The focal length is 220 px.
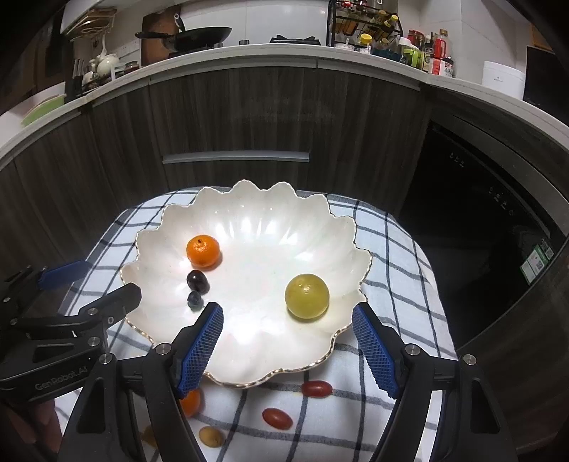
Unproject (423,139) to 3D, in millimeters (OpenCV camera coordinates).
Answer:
(474, -370, 591)

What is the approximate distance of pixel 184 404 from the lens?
0.453ft

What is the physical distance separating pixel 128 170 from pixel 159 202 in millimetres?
620

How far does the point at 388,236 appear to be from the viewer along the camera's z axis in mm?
339

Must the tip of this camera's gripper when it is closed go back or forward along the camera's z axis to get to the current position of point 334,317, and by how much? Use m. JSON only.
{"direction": "forward", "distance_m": 0.083}

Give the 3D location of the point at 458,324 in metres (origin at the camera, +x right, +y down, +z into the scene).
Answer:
(0.458, 0.214, 0.425)

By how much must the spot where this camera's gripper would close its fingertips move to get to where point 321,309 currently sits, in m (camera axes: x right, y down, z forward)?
(0.033, 0.030, 0.087)

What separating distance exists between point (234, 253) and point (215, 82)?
1.988 feet

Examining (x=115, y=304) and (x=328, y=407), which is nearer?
(x=115, y=304)

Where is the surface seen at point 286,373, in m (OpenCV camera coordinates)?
(-0.001, 0.131, 0.198)

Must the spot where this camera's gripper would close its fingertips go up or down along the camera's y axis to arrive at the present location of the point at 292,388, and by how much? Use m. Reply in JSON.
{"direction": "down", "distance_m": 0.107}

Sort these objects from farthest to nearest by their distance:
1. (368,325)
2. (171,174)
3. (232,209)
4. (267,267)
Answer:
(171,174) → (232,209) → (267,267) → (368,325)

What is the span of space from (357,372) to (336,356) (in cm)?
2.9

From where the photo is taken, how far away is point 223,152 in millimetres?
727

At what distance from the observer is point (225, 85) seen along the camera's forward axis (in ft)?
1.798

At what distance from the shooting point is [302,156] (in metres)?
0.731

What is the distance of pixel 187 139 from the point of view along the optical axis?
2.240 feet

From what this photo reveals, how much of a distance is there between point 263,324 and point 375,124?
709 mm

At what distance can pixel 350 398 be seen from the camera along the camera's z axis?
17.3 cm

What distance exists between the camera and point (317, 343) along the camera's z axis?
186 millimetres

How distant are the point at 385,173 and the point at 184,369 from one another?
0.860 m

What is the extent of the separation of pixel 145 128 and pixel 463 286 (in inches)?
46.26

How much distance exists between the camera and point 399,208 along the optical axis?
0.831 metres

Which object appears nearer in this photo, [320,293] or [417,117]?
[320,293]

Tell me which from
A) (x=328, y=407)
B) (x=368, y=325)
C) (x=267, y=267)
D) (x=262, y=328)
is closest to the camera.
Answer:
(x=368, y=325)

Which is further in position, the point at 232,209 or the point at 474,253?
the point at 474,253

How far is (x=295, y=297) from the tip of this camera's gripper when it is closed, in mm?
88
